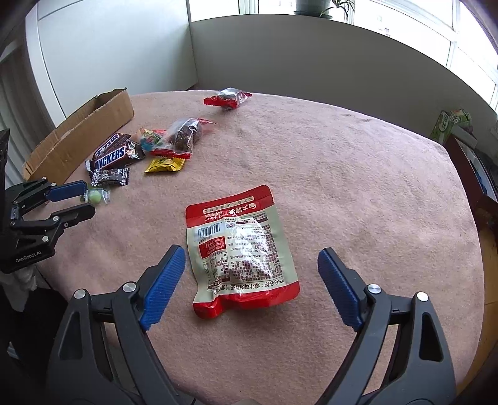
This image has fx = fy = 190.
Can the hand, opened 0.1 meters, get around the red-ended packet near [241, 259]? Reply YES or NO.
YES.
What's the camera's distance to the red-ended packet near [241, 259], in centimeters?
About 12.2 centimeters.
